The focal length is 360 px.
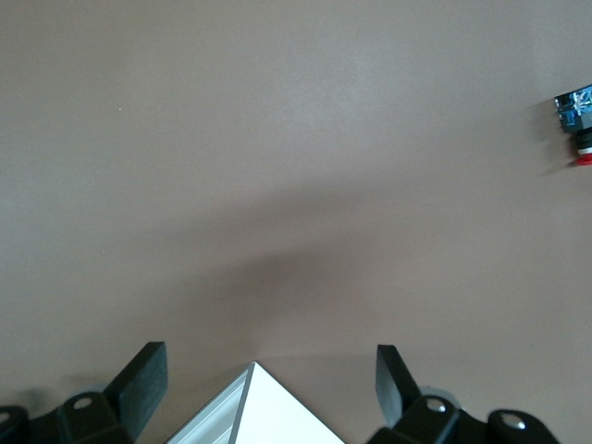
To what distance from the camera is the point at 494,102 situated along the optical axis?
14.78 inches

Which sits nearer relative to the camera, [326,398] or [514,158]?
[514,158]

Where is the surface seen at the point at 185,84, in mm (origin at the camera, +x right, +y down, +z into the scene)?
(-121, -148, 381)

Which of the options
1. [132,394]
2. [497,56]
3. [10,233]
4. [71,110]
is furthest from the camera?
[10,233]

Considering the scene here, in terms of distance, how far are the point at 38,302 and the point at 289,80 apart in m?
0.405

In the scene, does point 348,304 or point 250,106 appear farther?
point 348,304

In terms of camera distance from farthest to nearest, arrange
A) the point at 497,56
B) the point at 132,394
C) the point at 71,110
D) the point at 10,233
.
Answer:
the point at 10,233 > the point at 71,110 > the point at 497,56 > the point at 132,394

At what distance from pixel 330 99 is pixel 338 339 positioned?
281 millimetres

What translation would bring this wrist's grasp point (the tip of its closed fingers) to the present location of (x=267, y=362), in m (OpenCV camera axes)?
(-0.027, 0.114, 0.283)

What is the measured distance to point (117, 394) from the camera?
113mm

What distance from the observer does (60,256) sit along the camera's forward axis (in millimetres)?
426

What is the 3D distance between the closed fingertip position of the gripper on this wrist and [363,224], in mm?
264

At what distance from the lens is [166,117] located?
1.275 feet

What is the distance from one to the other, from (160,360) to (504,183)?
1.281ft

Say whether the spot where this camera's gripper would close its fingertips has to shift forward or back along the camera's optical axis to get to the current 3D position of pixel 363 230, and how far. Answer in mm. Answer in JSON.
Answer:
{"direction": "forward", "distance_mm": 245}

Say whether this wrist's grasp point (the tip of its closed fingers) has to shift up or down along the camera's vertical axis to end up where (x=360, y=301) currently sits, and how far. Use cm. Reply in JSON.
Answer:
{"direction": "down", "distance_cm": 3.3}

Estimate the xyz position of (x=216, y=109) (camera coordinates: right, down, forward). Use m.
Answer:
(-0.088, -0.123, 0.385)

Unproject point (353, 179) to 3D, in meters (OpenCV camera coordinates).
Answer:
(0.061, -0.048, 0.397)

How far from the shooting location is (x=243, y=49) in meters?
0.372

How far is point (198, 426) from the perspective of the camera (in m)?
0.430

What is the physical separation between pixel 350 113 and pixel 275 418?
34.1cm

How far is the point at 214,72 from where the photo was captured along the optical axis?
377 mm

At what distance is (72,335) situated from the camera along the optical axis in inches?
17.60

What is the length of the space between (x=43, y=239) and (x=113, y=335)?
0.143m

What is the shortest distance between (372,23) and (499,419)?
371 mm

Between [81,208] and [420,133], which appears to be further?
[81,208]

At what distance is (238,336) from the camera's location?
17.35 inches
